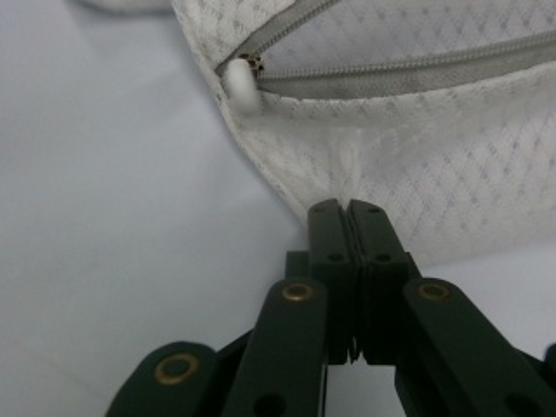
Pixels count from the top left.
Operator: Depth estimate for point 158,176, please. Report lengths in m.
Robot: 0.110
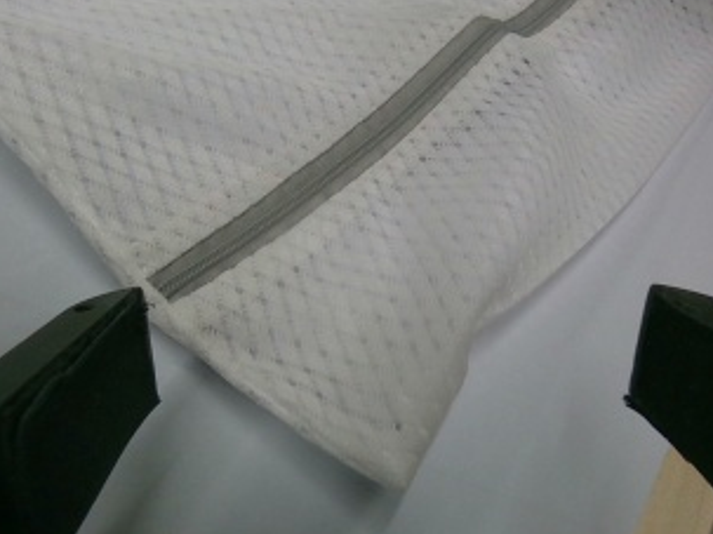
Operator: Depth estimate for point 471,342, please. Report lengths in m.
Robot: 0.149
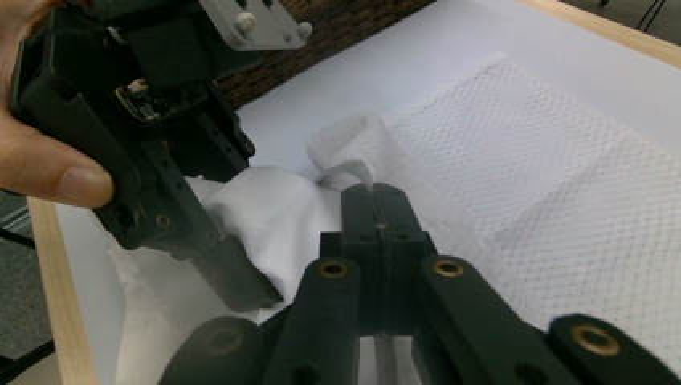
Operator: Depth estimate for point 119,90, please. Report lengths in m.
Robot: 0.126
